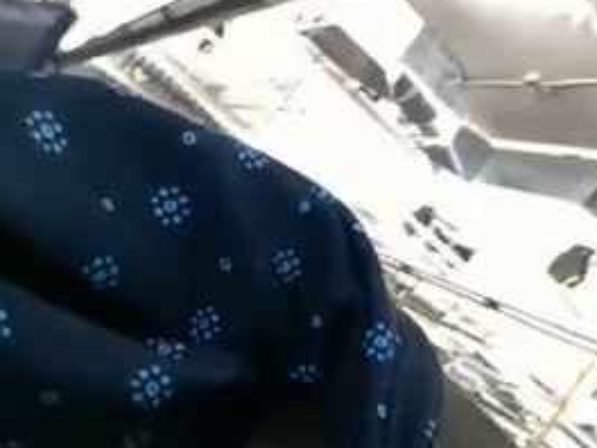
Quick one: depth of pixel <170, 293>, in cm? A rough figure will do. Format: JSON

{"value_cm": 10}

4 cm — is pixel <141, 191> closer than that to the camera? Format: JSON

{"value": false}

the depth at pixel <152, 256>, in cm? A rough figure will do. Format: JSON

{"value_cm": 10}

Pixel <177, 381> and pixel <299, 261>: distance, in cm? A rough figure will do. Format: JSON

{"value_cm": 2}

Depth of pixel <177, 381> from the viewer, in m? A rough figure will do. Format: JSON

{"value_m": 0.09}

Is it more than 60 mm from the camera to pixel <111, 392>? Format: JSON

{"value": true}

